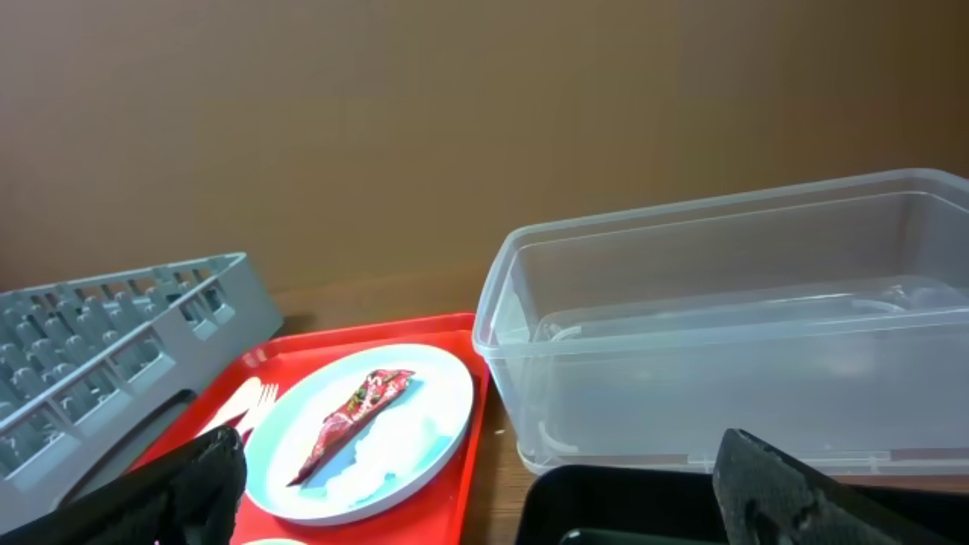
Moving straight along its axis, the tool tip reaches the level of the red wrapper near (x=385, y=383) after 10.9 in.
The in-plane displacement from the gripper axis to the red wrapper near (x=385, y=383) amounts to 3.3 in left and 7.7 in down.
